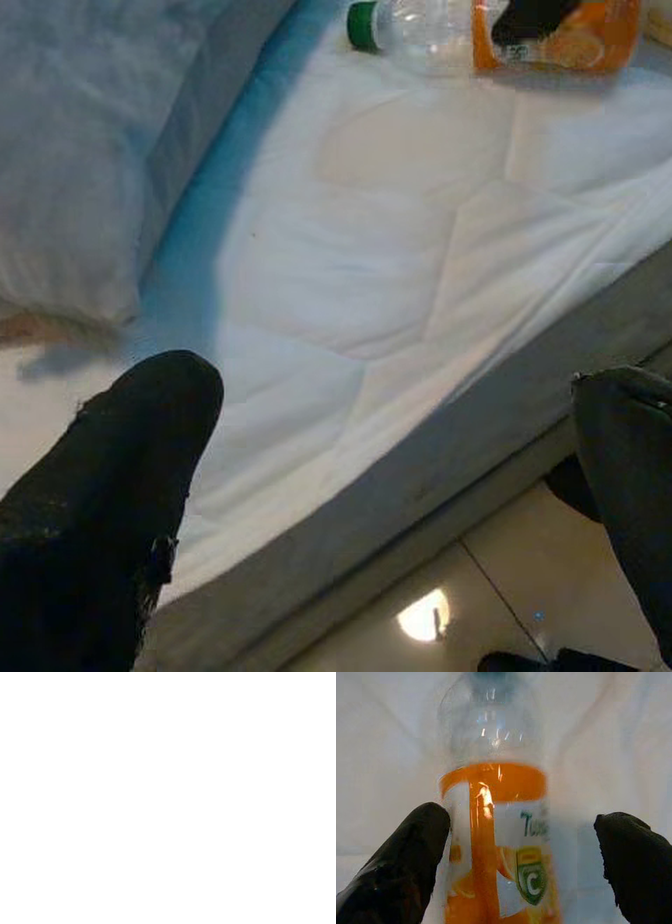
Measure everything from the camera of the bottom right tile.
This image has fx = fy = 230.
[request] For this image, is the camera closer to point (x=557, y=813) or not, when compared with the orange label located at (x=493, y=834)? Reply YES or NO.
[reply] NO
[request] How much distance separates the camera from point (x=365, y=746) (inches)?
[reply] 6in
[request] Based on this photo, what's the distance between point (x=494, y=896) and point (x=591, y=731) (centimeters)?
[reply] 12cm
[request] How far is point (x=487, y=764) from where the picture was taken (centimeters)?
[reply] 10cm
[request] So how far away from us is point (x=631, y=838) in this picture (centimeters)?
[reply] 8cm
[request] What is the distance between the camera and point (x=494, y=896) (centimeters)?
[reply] 9cm
